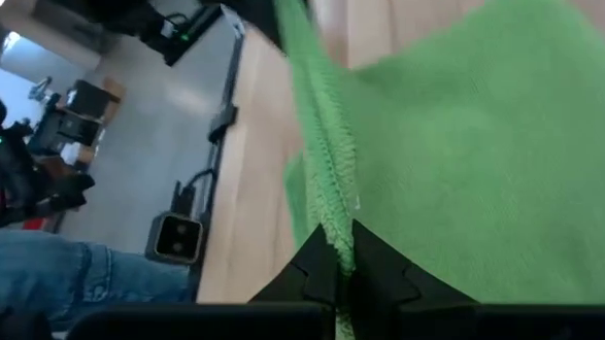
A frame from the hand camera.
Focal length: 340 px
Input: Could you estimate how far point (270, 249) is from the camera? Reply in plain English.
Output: 25.4 centimetres from the camera.
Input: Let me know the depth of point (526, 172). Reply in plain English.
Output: Roughly 14.3 centimetres.
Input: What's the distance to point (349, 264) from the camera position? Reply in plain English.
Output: Point (349, 264) sits about 8.3 centimetres away.
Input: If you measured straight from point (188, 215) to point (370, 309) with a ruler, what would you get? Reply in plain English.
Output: My estimate is 30.3 centimetres.
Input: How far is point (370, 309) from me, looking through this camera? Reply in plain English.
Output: 7.1 centimetres, roughly.
